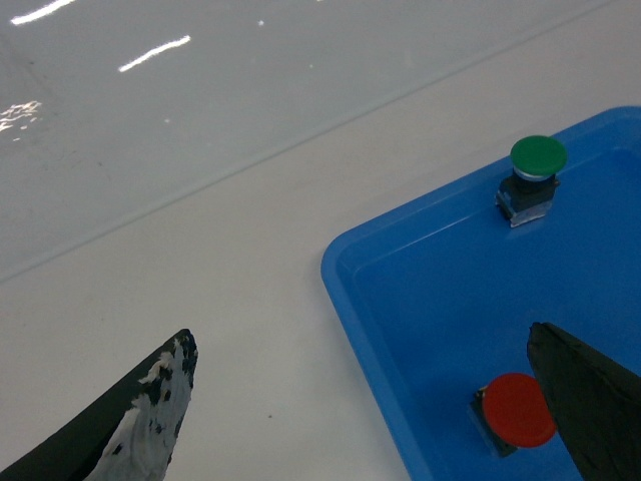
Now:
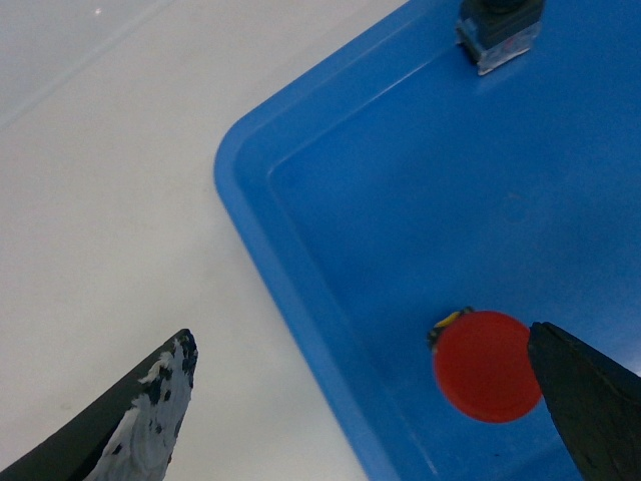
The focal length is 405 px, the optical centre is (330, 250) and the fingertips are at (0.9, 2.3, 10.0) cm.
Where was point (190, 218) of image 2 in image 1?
[290, 296]
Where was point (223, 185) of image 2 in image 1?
[327, 274]
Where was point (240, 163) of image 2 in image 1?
[341, 260]
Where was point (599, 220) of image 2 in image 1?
[596, 336]
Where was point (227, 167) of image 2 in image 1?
[332, 262]
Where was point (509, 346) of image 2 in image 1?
[535, 395]
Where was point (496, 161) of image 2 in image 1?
[521, 286]
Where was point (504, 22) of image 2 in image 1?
[528, 198]
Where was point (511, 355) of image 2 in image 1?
[537, 401]
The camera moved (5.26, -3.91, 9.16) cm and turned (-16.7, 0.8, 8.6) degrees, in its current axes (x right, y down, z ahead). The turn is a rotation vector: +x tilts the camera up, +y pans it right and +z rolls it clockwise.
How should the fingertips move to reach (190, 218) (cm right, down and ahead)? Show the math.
Same point in image 1: (290, 296)
Lens distortion: small
Without the rotation = (290, 296) rotated by (16.7, -0.8, -8.6) degrees = (282, 183)
Parallax in x = 282 - 190 = 92 px
Pixels from centre = 282 - 330 = -48 px
Depth = (focal length × move right - pixels from centre × move ahead) / parallax = (405 × 5.26 - (-48) × 9.16) / 92 = (2130.3 - (-439.68)) / 92 = 2569.98 / 92 = 27.9 cm
Right of the camera = (x - centre x) × depth / focal length = (190 - 330) × 27.9 / 405 = -9.6 cm
Down from the camera = (y - centre y) × depth / focal length = (218 - 250) × 27.9 / 405 = -2.2 cm
From the fingertips = (right, down, depth) - fingertips = (-9.6, -2.2, 27.9) - (0.9, 2.3, 10.0) = (-10.5, -4.5, 17.9) cm
Is that point where the fingertips would close? no
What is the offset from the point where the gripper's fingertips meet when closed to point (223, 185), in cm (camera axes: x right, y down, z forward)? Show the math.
Same point in image 1: (327, 274)
Lens distortion: small
Without the rotation = (327, 274) rotated by (16.7, -0.8, -8.6) degrees = (316, 155)
Parallax in x = 316 - 223 = 93 px
Pixels from centre = 316 - 330 = -14 px
Depth = (focal length × move right - pixels from centre × move ahead) / parallax = (405 × 5.26 - (-14) × 9.16) / 93 = (2130.3 - (-128.24)) / 93 = 2258.54 / 93 = 24.3 cm
Right of the camera = (x - centre x) × depth / focal length = (223 - 330) × 24.3 / 405 = -6.4 cm
Down from the camera = (y - centre y) × depth / focal length = (185 - 250) × 24.3 / 405 = -3.9 cm
From the fingertips = (right, down, depth) - fingertips = (-6.4, -3.9, 24.3) - (0.9, 2.3, 10.0) = (-7.3, -6.2, 14.3) cm
Is that point where the fingertips would close? no
